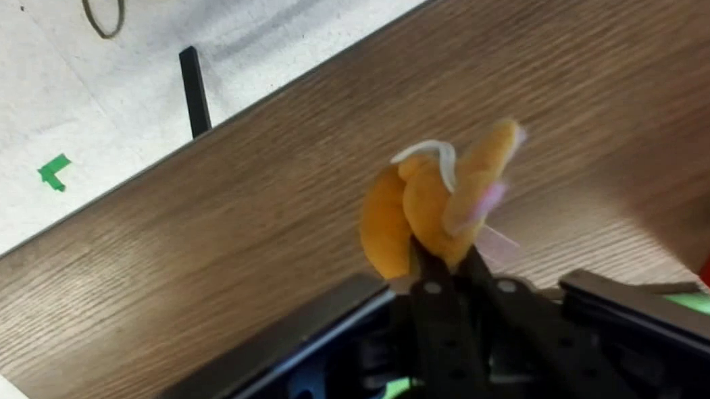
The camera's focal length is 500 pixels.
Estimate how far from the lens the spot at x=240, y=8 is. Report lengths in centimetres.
86.5 cm.

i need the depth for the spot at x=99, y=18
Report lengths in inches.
34.0 in.

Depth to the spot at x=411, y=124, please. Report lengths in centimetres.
24.9 cm.

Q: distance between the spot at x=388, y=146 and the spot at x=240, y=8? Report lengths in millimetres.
714 mm.

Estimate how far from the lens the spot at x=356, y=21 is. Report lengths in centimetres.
88.3 cm.

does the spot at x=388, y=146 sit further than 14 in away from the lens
No.

